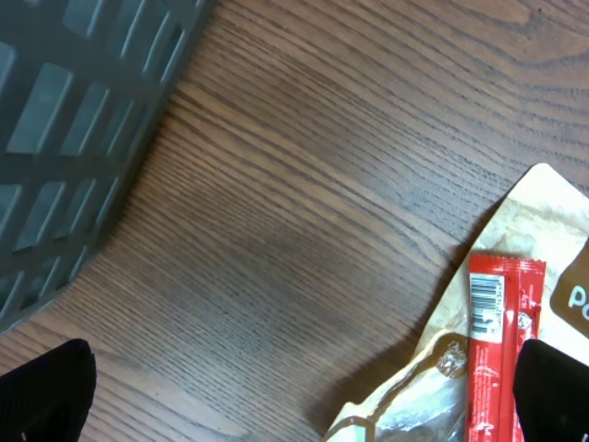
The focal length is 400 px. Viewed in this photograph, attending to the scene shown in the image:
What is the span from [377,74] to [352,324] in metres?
0.141

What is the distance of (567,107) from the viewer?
0.687ft

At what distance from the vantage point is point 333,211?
0.737 ft

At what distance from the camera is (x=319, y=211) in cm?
22.5

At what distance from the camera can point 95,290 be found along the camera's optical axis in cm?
24.2

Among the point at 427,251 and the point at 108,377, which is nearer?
the point at 427,251

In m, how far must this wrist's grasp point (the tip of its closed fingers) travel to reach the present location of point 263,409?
0.165

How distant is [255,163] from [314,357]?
0.118 meters

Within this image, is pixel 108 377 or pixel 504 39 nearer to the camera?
pixel 504 39

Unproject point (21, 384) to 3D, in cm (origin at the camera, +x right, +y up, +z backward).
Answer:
(-4.9, -3.0, -7.1)

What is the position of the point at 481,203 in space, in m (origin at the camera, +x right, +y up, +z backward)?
(0.103, 0.010, -0.217)

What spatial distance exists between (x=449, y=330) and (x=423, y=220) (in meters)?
0.061

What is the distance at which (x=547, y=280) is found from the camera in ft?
0.642

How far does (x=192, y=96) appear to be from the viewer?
22.6 cm

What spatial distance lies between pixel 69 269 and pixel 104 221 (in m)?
0.033

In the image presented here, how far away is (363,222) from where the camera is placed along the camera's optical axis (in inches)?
8.81

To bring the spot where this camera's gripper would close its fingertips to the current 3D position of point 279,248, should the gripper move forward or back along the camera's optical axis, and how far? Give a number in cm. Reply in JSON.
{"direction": "forward", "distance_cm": 13.4}

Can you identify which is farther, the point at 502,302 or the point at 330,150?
the point at 330,150

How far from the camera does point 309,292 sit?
0.230m

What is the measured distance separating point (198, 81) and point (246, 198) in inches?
2.79

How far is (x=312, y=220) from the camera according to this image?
0.226m

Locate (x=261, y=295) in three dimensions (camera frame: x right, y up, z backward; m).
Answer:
(-0.019, -0.043, -0.233)

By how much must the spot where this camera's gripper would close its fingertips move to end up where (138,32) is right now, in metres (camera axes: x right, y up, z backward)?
(-0.058, 0.104, -0.053)

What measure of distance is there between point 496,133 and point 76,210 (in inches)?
8.35

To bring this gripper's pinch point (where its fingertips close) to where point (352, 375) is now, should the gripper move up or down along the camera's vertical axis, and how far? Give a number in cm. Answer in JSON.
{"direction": "down", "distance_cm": 5.6}
